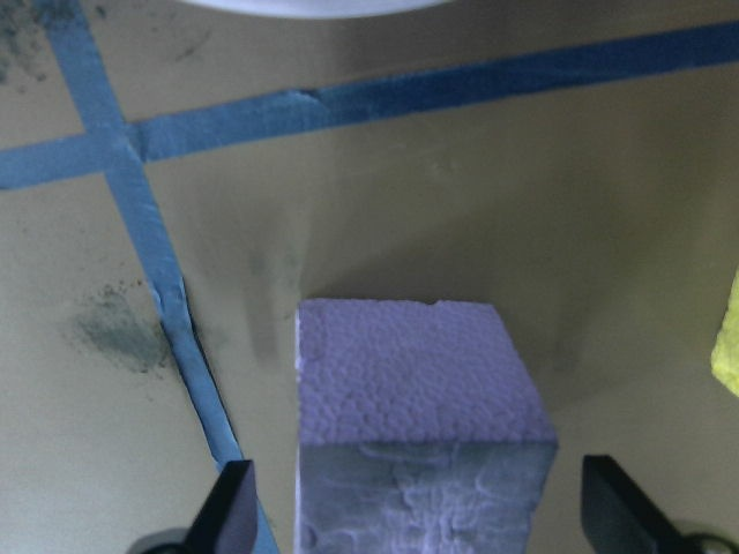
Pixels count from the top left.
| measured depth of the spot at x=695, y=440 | 20.0 cm |
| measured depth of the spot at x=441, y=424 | 11.5 cm |
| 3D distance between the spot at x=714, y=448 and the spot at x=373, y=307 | 14.9 cm |
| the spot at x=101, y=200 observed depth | 14.0 cm |
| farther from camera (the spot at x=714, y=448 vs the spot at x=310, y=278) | the spot at x=714, y=448 |
